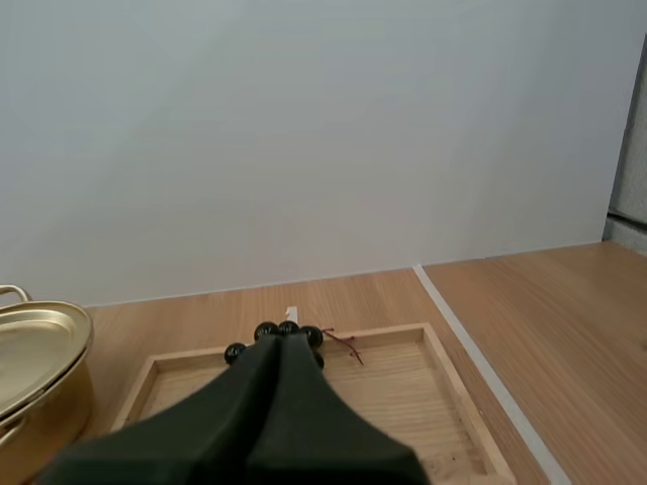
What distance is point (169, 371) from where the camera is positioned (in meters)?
0.355

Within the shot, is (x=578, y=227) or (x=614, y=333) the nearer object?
(x=614, y=333)

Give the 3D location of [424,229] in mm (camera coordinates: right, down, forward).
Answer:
(121, -21, 494)

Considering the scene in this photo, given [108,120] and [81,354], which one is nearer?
[81,354]

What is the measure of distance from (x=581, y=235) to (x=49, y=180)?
0.656m

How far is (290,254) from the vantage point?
49.2 centimetres

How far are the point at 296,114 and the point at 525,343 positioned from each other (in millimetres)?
322

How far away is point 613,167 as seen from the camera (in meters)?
0.481

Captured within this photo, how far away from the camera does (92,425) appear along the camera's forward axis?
31.8 cm

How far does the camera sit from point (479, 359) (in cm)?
34.5

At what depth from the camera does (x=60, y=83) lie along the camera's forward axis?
387 mm

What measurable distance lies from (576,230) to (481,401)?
33.0 centimetres

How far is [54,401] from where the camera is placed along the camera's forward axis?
0.271m

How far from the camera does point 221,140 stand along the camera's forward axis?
42.6cm

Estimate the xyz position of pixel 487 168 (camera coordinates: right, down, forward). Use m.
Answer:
(0.191, -0.094, 0.467)

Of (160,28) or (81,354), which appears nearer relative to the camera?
(81,354)

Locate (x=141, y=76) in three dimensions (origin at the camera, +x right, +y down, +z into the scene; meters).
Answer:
(-0.189, -0.172, 0.392)

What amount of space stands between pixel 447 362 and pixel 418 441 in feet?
0.225

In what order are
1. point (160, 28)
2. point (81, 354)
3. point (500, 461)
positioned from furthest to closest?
point (160, 28)
point (81, 354)
point (500, 461)

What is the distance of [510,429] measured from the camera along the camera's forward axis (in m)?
0.278

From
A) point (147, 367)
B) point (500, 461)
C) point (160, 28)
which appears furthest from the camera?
point (160, 28)

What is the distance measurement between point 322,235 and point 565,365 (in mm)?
284

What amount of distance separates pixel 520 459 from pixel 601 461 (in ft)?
0.162
